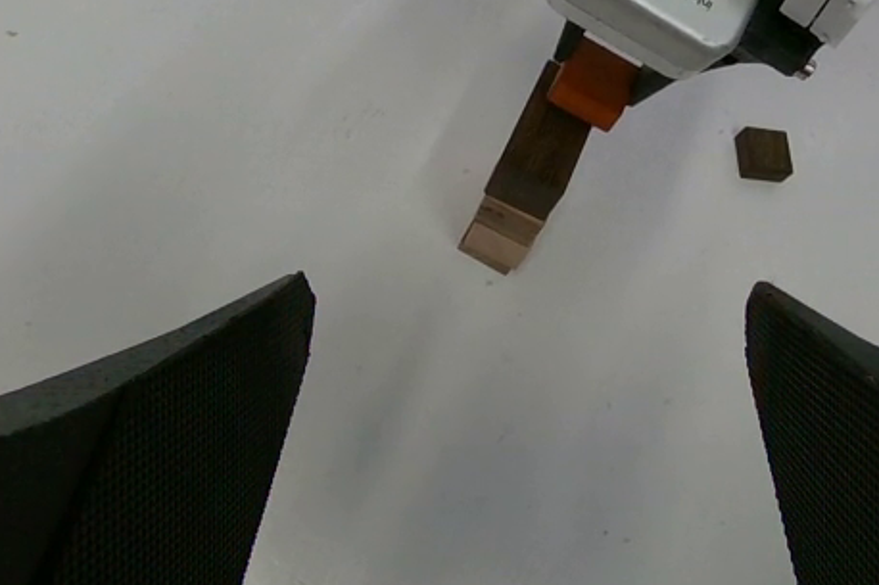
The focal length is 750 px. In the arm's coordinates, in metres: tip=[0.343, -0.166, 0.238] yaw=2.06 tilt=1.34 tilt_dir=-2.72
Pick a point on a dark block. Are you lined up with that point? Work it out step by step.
Dark block: at (538, 152)
Where the gripper would land if it went straight down: (414, 447)
Offset right in the image ≈ 0.032 m
Offset up in the image ≈ 0.105 m
Image right, in the arm's axes = (cos(yaw), sin(yaw)) = (cos(2.06), sin(2.06)) = (-0.470, 0.883)
Image up, in the arm's axes = (-sin(yaw), cos(yaw)) = (-0.883, -0.470)
Move = offset right · image right + offset up · image up = 0.032 · (-0.470, 0.883) + 0.105 · (-0.883, -0.470) = (-0.108, -0.021) m
New position = tip + move = (0.343, -0.166) + (-0.108, -0.021) = (0.235, -0.187) m
Length of the move = √((-0.108)² + (-0.021)²) = 0.110 m
Lined up (within 0.02 m)? 0.110 ≥ 0.02, so no
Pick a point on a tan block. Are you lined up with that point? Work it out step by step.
Tan block: at (501, 240)
Where the gripper would land if it went straight down: (414, 447)
Offset right in the image ≈ 0.031 m
Offset up in the image ≈ 0.094 m
Image right, in the arm's axes = (cos(yaw), sin(yaw)) = (cos(2.06), sin(2.06)) = (-0.470, 0.883)
Image up, in the arm's axes = (-sin(yaw), cos(yaw)) = (-0.883, -0.470)
Move = offset right · image right + offset up · image up = 0.031 · (-0.470, 0.883) + 0.094 · (-0.883, -0.470) = (-0.098, -0.017) m
New position = tip + move = (0.343, -0.166) + (-0.098, -0.017) = (0.245, -0.183) m
Length of the move = √((-0.098)² + (-0.017)²) = 0.099 m
Lined up (within 0.02 m)? 0.099 ≥ 0.02, so no
